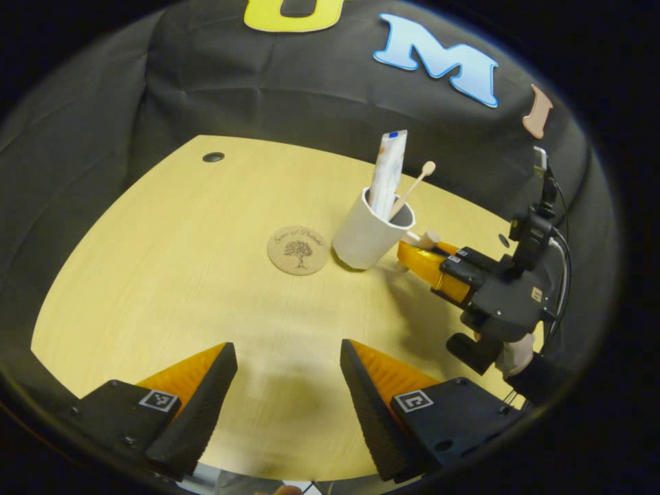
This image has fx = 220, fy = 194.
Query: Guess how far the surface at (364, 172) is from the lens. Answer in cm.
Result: About 45.9 centimetres
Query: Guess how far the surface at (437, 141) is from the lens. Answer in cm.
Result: About 49.9 centimetres
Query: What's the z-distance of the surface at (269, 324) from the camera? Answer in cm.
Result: About 23.1 centimetres
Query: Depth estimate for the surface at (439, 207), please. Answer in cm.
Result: About 45.9 centimetres
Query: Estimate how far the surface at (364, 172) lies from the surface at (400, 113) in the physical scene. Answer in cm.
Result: About 23.8 centimetres
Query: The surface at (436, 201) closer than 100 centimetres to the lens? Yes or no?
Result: Yes
